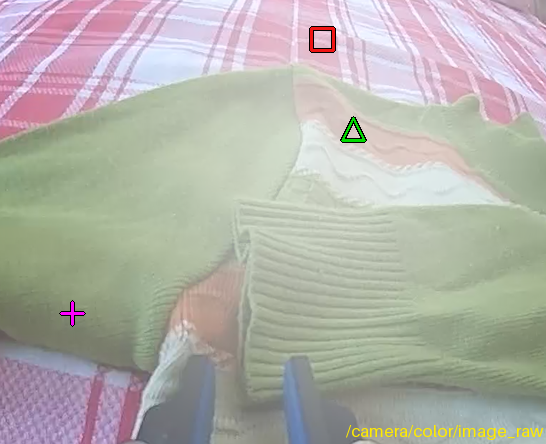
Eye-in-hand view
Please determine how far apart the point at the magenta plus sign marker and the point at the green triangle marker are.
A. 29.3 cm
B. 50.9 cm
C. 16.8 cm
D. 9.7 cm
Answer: C.
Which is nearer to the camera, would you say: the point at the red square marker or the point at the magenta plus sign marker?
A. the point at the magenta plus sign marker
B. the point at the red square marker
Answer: A.
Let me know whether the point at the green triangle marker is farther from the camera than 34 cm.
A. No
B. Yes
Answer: A.
